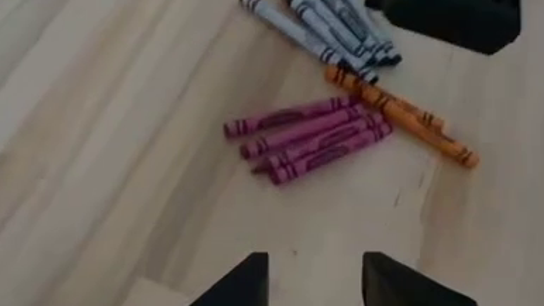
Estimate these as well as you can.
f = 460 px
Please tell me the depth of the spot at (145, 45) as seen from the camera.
0.291 meters
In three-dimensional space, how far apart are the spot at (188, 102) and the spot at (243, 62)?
0.045 meters
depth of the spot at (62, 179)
0.244 meters
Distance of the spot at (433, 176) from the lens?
0.276 meters
